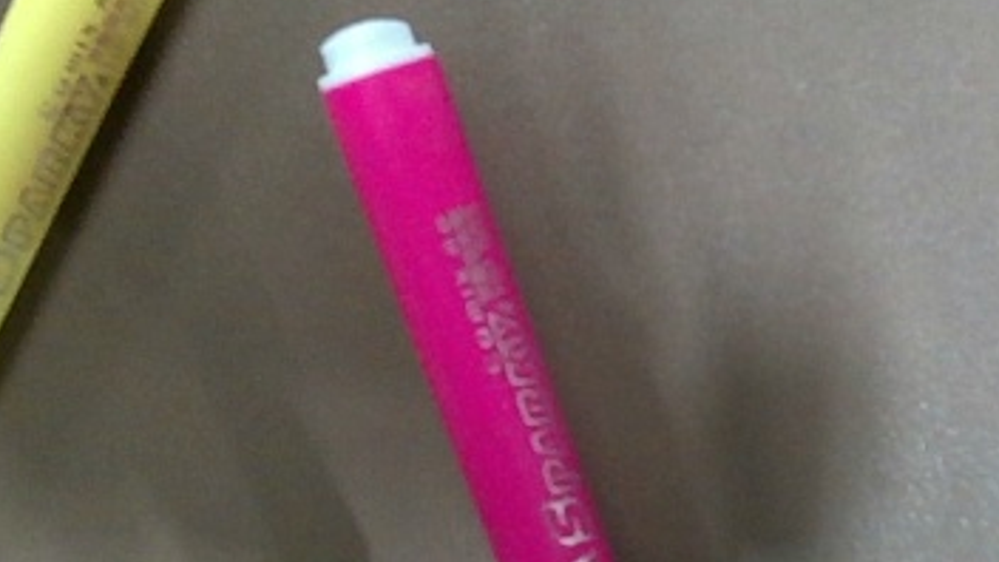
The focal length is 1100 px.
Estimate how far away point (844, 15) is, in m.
0.14
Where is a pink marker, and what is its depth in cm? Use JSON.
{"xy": [387, 89], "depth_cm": 13.2}
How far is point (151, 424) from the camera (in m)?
0.15
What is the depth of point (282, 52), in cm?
14.0
